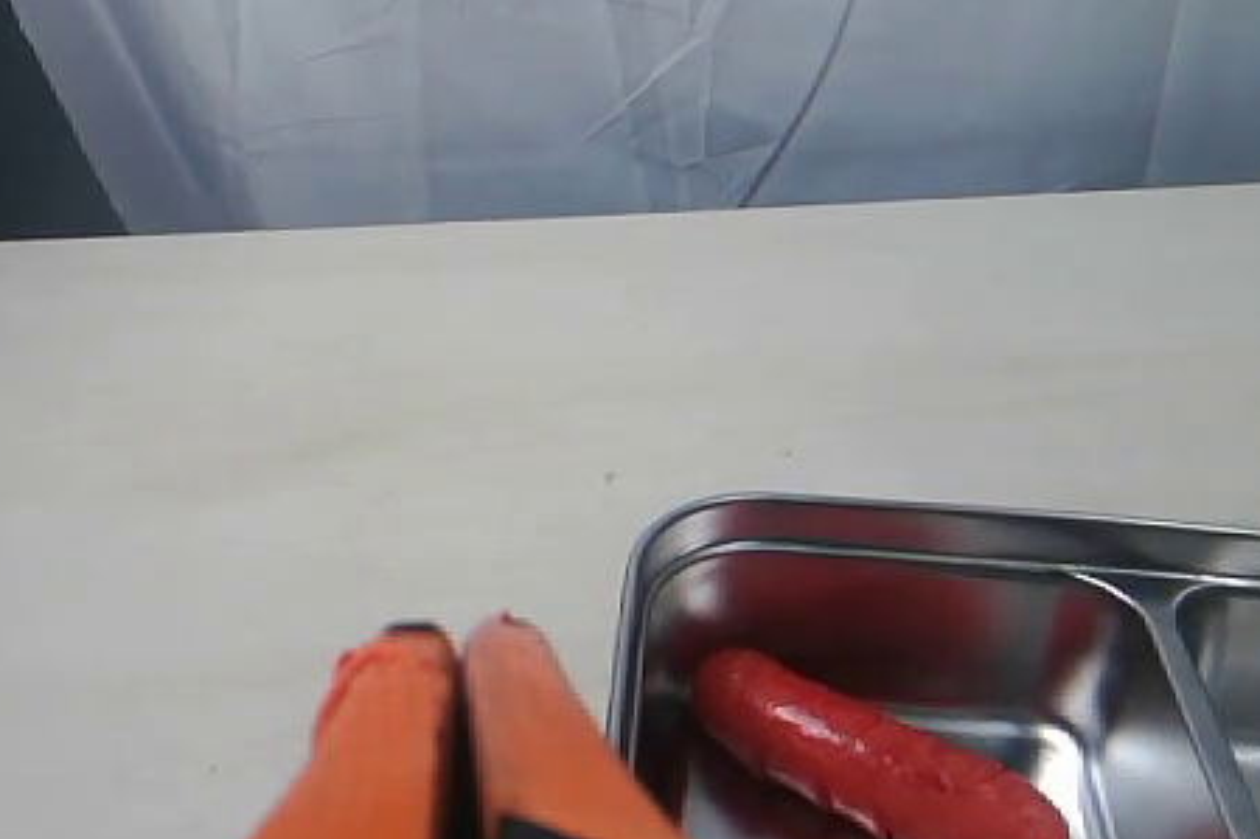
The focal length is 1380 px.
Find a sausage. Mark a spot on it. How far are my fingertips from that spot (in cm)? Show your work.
Where the fingertips would meet: at (460, 729), depth ~ 12.0 cm
Sausage: at (941, 801), depth ~ 33.6 cm
Ahead = object depth - fingertip depth = 33.6 - 12.0 = 21.6 cm
Right of the fingertips ~ 11.9 cm
Down from the fingertips ~ 7.4 cm
Distance = sqrt(ahead**2 + right**2 + down**2) = sqrt(21.6**2 + 11.9**2 + 7.4**2) = 25.7 cm
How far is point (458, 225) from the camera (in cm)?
70.0
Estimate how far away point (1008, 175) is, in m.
0.79
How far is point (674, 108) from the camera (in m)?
0.76
